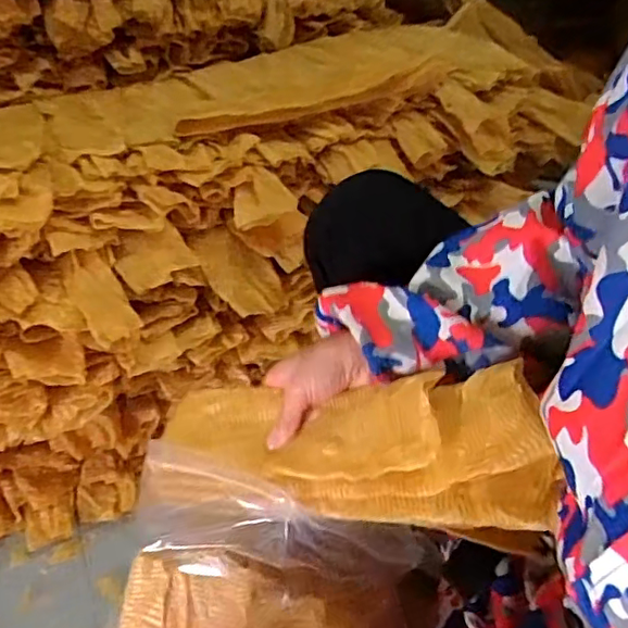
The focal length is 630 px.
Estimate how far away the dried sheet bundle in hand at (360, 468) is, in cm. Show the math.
Edges: (162, 442), (538, 405)
True span: about 27.7 cm
Span in the image = sqrt((538 - 162)^2 + (442 - 405)^2) = 378 px
Depth = focal length * true span / span in the image = 630 * 27.7 / 378 = 46.2 cm
